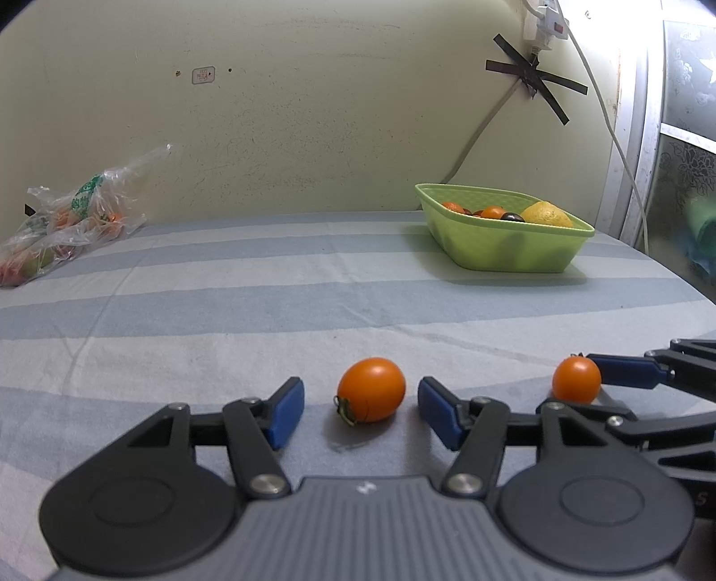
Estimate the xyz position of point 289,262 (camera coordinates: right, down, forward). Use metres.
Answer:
(-0.072, -0.043, 0.308)

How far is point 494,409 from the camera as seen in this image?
0.100 meters

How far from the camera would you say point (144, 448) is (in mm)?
63

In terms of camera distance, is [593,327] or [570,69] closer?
[593,327]

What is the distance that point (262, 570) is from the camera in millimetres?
37

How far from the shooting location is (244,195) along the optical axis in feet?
1.492

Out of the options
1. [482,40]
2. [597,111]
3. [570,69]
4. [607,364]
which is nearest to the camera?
[607,364]

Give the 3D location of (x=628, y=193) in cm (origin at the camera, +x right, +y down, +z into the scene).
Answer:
(55.6, -24.2, 51.7)

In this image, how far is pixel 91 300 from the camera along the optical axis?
0.237 metres

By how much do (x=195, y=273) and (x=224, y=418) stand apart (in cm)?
23.7

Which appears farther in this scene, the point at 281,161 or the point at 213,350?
the point at 281,161

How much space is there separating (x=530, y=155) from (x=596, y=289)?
33.0 cm

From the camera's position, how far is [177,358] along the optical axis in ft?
0.611

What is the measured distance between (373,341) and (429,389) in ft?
0.260

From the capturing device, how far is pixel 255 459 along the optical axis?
0.219ft

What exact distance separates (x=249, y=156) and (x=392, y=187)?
0.728 ft

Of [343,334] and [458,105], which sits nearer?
[343,334]

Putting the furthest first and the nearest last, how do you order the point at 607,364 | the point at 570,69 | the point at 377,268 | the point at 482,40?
the point at 570,69 > the point at 482,40 > the point at 377,268 > the point at 607,364

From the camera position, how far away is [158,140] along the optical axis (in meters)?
0.373

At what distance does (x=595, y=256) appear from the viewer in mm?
372

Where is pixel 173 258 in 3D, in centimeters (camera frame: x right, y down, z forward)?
(-20.8, -5.3, 31.6)

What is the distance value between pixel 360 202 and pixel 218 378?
1.280 ft

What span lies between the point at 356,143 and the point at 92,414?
17.97 inches
